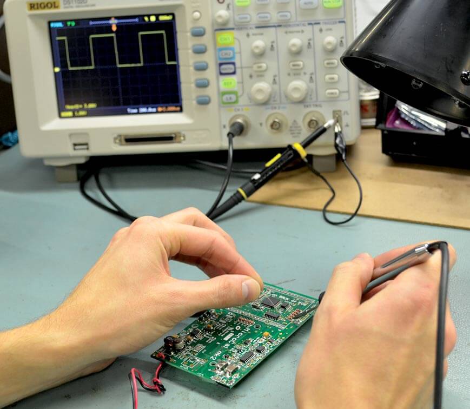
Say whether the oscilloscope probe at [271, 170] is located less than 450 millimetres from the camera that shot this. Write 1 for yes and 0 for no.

0

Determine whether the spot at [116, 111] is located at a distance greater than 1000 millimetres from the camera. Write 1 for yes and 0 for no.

0

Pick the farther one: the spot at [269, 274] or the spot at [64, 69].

spot at [64, 69]

